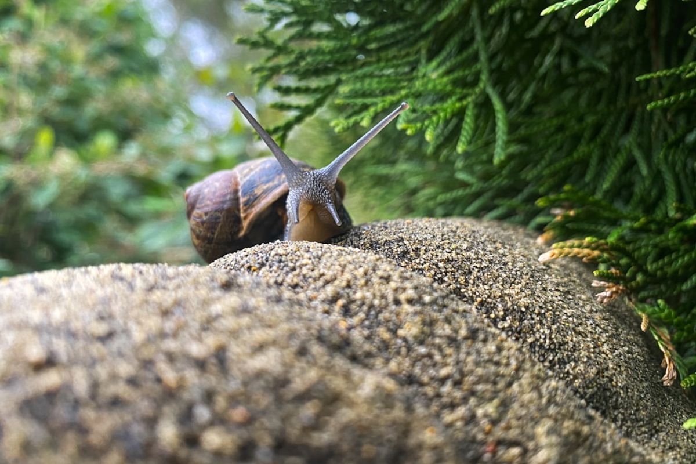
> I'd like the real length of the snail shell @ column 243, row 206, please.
Around 30 millimetres.
